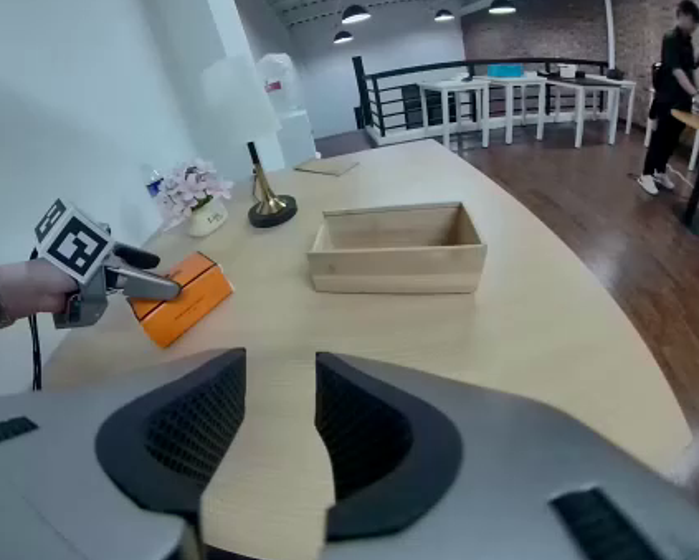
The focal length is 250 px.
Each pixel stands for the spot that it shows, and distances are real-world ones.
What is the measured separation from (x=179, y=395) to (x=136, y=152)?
2.799 ft

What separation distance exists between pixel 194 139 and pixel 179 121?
0.114m

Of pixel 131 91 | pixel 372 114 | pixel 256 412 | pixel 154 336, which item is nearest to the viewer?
pixel 256 412

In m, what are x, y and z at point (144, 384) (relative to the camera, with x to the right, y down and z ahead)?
(-0.067, 0.040, 0.067)

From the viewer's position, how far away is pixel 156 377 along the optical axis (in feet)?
0.239

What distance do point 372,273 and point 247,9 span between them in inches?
149.77

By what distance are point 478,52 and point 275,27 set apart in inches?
158.80

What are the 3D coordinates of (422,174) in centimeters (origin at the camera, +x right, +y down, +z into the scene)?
(20.1, -27.1, 62.9)

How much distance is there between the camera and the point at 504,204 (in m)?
0.479

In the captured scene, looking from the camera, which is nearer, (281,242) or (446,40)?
(281,242)

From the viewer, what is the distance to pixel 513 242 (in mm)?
402

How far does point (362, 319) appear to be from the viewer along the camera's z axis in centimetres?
34.4

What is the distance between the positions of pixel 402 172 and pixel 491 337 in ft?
1.654

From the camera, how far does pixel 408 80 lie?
360.9 cm

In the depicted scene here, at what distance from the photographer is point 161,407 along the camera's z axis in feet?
0.192

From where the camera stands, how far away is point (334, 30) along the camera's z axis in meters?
3.351

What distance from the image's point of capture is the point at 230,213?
635mm

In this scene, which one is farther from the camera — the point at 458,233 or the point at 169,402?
the point at 458,233

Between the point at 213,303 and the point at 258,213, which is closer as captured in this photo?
the point at 213,303

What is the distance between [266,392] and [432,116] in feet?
12.322

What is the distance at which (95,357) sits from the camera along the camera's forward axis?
0.300m

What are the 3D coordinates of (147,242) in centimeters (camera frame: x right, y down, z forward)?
(-59.8, -9.5, 58.6)

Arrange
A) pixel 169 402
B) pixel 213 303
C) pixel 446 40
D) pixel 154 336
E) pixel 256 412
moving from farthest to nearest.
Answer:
pixel 446 40, pixel 213 303, pixel 154 336, pixel 256 412, pixel 169 402
